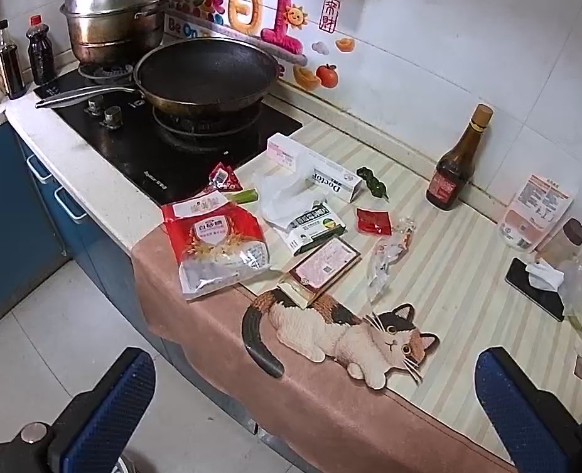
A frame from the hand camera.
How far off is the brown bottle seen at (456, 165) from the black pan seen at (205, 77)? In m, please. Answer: Roughly 0.577 meters in a straight line.
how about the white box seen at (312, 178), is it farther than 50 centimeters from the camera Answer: yes
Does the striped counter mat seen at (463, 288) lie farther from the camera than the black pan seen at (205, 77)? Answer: no
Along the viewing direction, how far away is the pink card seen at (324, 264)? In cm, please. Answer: Around 62.8 centimeters.
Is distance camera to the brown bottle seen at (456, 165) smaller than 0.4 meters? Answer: no
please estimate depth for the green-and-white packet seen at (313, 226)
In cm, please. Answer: I'd say 66.6 centimeters.
